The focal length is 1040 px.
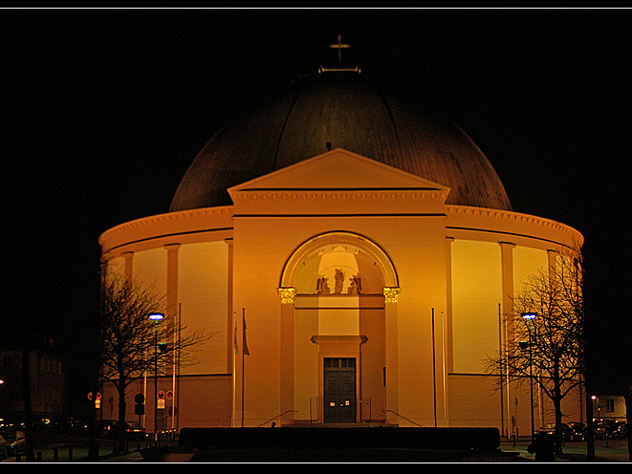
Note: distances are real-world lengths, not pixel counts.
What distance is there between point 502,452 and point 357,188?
17663mm

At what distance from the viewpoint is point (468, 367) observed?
54.3m

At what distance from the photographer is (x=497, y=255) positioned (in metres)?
56.5

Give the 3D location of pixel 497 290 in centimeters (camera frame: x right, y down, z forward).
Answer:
(986, 288, 5634)

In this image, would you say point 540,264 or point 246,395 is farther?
point 540,264

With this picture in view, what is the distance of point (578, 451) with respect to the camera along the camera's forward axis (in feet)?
139

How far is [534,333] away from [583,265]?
430 cm

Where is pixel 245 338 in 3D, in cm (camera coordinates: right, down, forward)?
(-338, 486, 4981)

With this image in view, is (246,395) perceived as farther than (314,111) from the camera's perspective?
No

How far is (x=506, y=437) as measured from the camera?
172 feet

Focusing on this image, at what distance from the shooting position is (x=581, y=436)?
169 ft

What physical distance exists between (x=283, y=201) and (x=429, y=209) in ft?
23.8

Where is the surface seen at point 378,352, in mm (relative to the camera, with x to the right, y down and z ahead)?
(3257, 6038, 54513)

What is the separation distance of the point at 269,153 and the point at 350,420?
15390 mm

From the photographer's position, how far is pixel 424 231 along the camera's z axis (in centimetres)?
5118

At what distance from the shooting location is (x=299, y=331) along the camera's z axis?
179 ft

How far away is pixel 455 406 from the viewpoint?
53.1 metres

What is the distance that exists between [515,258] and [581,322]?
60.6 feet

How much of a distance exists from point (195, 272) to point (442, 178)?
14.6 meters

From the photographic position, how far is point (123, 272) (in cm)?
5944
